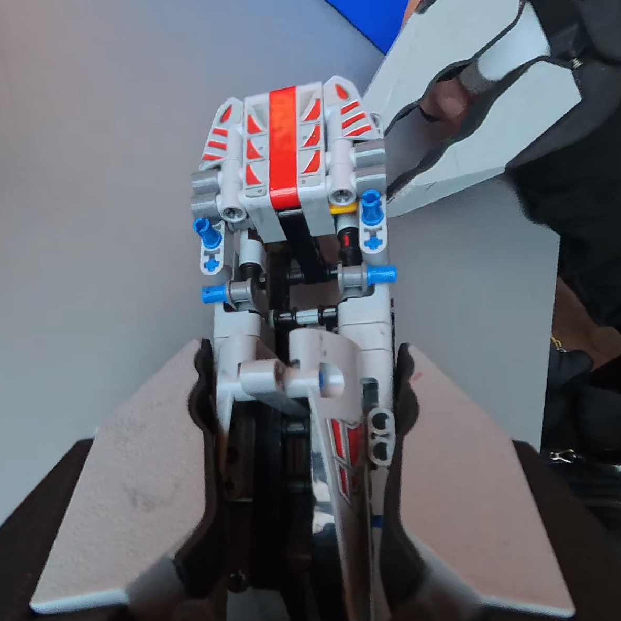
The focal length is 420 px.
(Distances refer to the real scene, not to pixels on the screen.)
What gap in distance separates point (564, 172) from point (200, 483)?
339 millimetres

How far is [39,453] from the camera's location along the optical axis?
13.2cm

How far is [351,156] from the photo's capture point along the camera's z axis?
0.414 feet

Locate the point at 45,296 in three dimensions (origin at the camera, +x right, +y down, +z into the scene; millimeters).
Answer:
(-98, -3, 157)

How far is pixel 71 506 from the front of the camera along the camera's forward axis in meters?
0.070

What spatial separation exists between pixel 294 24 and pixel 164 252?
20.0 cm

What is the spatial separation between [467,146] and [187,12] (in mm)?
175

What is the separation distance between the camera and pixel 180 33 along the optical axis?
0.826 ft

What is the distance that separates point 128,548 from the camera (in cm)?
6.2

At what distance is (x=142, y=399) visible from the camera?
0.100 metres

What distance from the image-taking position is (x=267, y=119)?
0.137 meters

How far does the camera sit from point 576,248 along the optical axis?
0.368 metres

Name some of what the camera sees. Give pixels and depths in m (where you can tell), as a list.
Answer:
- lego model (296, 295)
- table (21, 262): 0.159 m

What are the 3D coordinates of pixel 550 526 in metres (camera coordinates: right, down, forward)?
(0.041, 0.038, 0.067)
